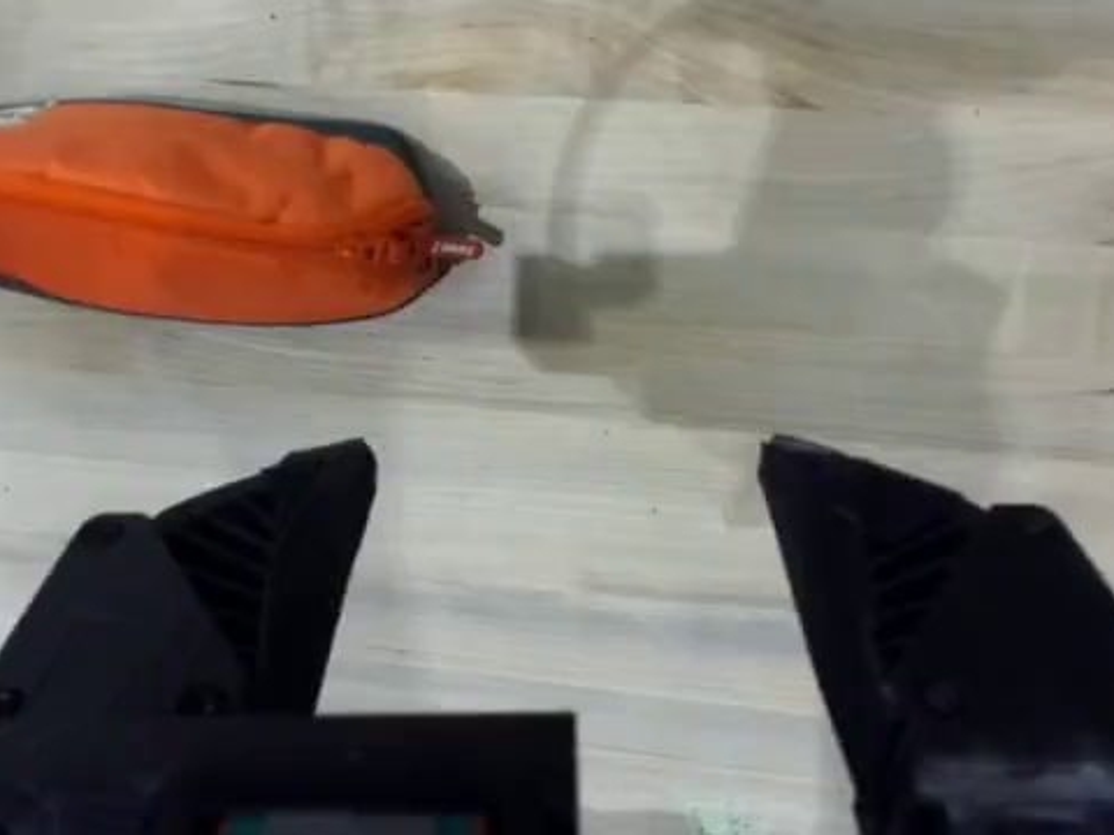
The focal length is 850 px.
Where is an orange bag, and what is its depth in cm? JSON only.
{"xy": [138, 207], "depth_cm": 29.4}
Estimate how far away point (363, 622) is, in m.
0.437
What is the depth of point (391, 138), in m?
0.358
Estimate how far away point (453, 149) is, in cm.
35.6
